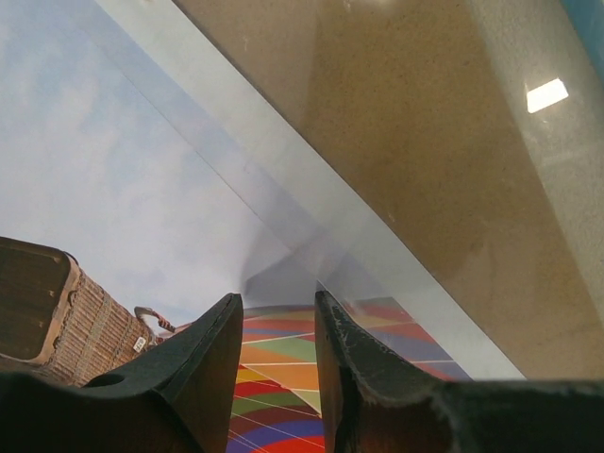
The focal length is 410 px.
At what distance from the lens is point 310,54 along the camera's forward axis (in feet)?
0.374

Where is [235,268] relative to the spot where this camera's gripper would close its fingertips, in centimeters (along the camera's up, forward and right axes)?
(1.1, 0.5, -1.7)

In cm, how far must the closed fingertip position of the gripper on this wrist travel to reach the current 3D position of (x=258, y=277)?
1.2

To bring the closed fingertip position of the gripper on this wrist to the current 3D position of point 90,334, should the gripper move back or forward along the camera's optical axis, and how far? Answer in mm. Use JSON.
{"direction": "forward", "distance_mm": 34}

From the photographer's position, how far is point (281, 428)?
7.64 inches

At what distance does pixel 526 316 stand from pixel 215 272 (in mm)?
115

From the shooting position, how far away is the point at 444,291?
14.4 centimetres

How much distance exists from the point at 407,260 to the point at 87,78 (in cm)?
12.0

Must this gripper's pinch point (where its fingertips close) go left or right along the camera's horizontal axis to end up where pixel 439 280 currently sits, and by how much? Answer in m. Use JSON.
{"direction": "right", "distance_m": 0.056}

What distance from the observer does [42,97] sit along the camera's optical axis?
0.132 m

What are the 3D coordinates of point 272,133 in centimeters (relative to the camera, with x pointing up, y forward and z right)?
(2.9, 12.6, -0.9)

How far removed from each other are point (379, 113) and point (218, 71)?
49 mm

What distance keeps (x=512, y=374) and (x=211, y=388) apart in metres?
0.123

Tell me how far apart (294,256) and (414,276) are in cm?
4.3

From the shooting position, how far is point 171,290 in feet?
0.533

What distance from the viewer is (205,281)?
0.158 meters

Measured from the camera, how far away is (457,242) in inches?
5.28

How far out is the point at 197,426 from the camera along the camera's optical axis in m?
0.078

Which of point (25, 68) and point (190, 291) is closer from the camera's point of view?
point (25, 68)

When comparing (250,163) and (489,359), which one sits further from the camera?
(489,359)

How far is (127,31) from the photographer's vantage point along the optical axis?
0.118 metres

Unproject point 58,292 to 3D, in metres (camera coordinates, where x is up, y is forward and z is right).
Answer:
(-0.028, 0.172, -0.105)

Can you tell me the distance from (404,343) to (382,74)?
0.100 meters

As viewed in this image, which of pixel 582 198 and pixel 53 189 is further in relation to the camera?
pixel 53 189

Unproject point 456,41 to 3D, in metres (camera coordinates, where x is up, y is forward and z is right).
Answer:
(0.049, 0.107, 0.041)
